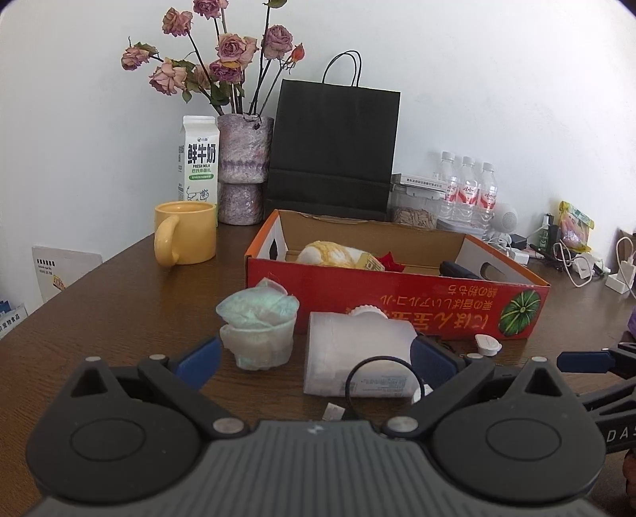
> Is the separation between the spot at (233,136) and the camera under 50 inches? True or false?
True.
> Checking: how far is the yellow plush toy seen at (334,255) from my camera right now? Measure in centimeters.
29.7
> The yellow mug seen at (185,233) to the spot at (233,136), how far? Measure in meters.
0.279
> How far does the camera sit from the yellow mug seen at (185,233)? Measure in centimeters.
37.3
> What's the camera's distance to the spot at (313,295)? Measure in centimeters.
24.9
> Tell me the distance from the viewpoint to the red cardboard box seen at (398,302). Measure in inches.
10.0
